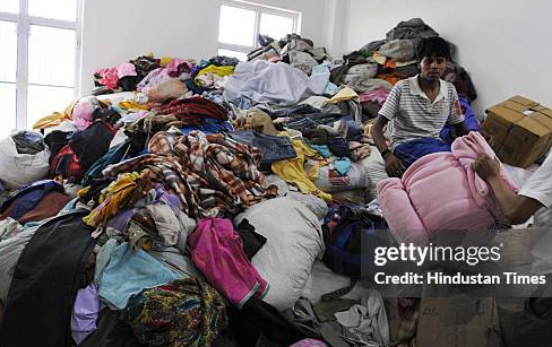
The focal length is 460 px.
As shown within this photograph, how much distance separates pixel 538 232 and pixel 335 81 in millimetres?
3358

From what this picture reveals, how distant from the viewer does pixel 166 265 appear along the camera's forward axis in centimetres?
165

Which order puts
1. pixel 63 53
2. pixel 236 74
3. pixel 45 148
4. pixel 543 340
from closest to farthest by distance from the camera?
pixel 543 340 < pixel 45 148 < pixel 236 74 < pixel 63 53

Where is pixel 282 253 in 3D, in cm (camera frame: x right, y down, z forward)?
(3, 33, 185)

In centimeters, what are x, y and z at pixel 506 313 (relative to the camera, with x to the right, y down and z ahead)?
(82, 50, 157)

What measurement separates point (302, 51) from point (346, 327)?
12.8ft

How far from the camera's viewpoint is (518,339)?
4.71ft

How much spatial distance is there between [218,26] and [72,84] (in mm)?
1829

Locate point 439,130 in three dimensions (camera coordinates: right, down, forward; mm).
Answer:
(958, -252, 2641)

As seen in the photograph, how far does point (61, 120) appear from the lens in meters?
4.16

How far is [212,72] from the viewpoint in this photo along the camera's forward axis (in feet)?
15.4

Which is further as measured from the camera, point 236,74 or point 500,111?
point 236,74

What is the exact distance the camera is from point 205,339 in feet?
4.71

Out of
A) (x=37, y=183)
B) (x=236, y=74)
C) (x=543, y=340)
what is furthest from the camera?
(x=236, y=74)

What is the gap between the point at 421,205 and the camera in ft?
5.47

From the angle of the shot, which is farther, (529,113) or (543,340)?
(529,113)

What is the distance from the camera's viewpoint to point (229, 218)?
2091 mm

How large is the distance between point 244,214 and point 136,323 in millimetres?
811

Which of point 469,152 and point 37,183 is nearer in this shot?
point 469,152

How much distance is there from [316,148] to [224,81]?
1791 mm

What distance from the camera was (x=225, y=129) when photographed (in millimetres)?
2932

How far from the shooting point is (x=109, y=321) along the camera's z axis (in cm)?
150

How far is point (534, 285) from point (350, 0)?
5131 mm
